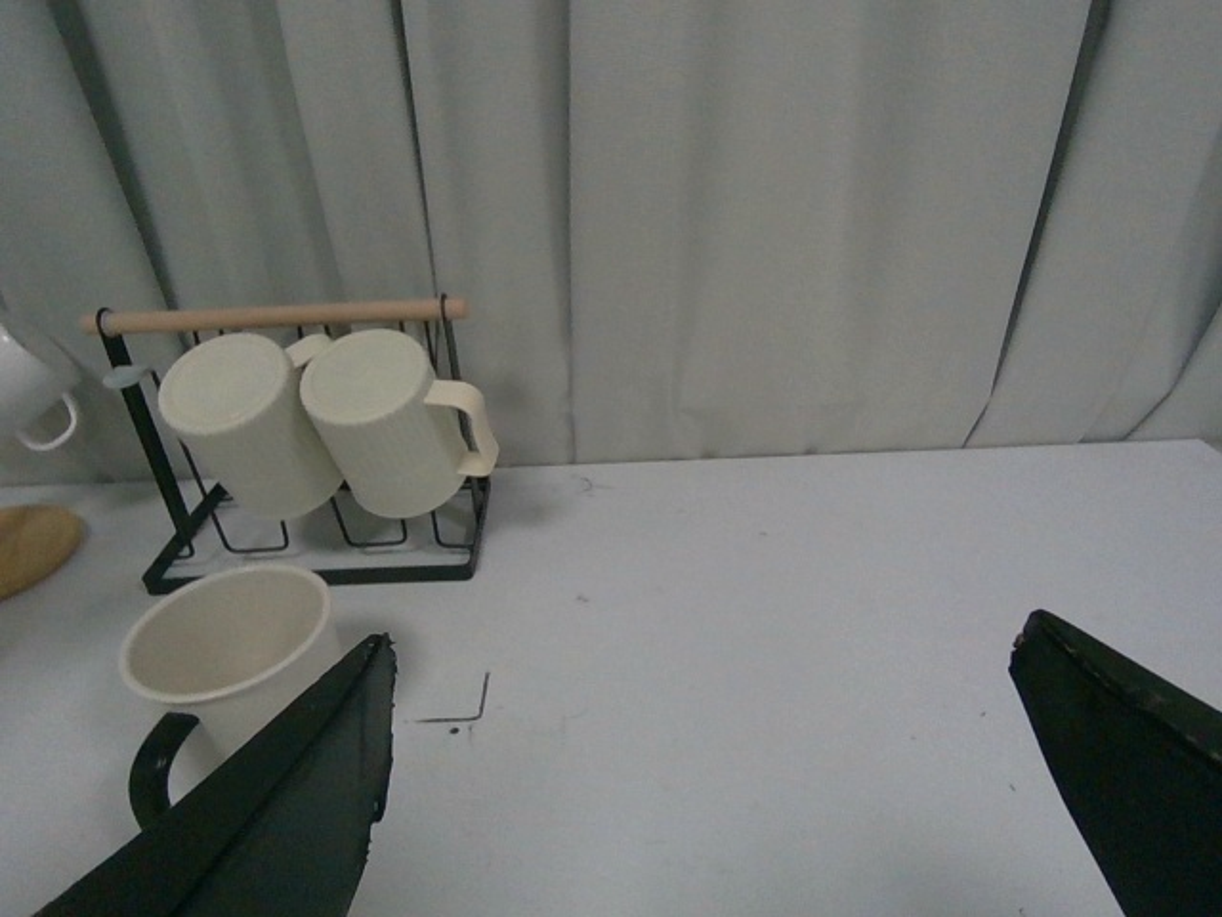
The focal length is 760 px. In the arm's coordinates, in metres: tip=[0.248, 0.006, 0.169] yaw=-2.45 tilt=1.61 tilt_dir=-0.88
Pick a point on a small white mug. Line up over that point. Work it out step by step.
Small white mug: at (231, 402)
Where the gripper would land: below the image
Error right in the image ≈ -0.223 m
Error up in the image ≈ 0.312 m
Image right, in the arm's axes = (cos(yaw), sin(yaw)) = (cos(-2.45), sin(-2.45)) = (-0.770, -0.638)
Image up, in the arm's axes = (-sin(yaw), cos(yaw)) = (0.638, -0.770)
Move = error right · image right + error up · image up = -0.223 · (-0.770, -0.638) + 0.312 · (0.638, -0.770) = (0.371, -0.098) m
New position = tip + move = (0.248, 0.006) + (0.371, -0.098) = (0.619, -0.092) m
Distance to move = √(0.371² + (-0.098)²) = 0.384 m
Lined up before moving (within 0.02 m)? 0.384 ≥ 0.02, so no
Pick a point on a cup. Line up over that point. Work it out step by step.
Cup: at (375, 400)
Where the gripper would land: below the image
Error right in the image ≈ -0.143 m
Error up in the image ≈ 0.313 m
Image right, in the arm's axes = (cos(yaw), sin(yaw)) = (cos(-2.45), sin(-2.45)) = (-0.770, -0.638)
Image up, in the arm's axes = (-sin(yaw), cos(yaw)) = (0.638, -0.770)
Move = error right · image right + error up · image up = -0.143 · (-0.770, -0.638) + 0.313 · (0.638, -0.770) = (0.310, -0.150) m
New position = tip + move = (0.248, 0.006) + (0.310, -0.150) = (0.558, -0.144) m
Distance to move = √(0.310² + (-0.150)²) = 0.344 m
Lined up before moving (within 0.02 m)? 0.344 ≥ 0.02, so no
